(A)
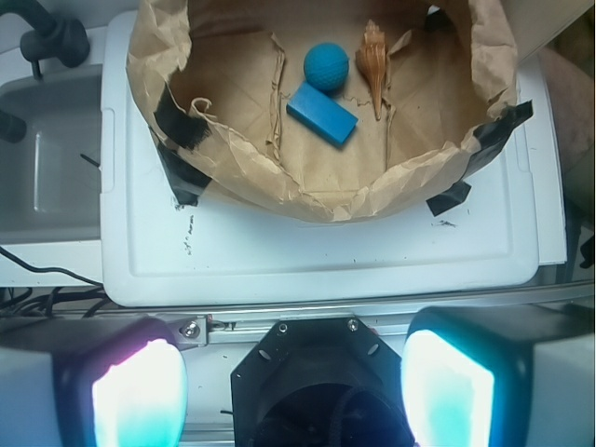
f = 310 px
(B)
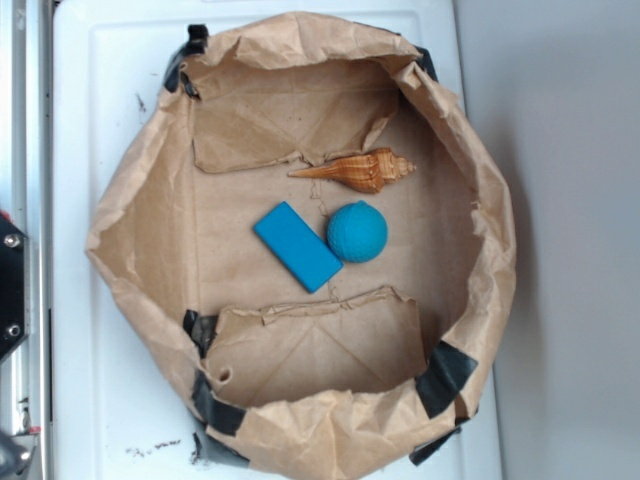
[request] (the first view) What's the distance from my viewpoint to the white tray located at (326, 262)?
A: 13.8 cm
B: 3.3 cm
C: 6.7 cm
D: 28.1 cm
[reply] D: 28.1 cm
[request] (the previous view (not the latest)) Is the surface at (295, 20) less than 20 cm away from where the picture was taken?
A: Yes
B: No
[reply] B: No
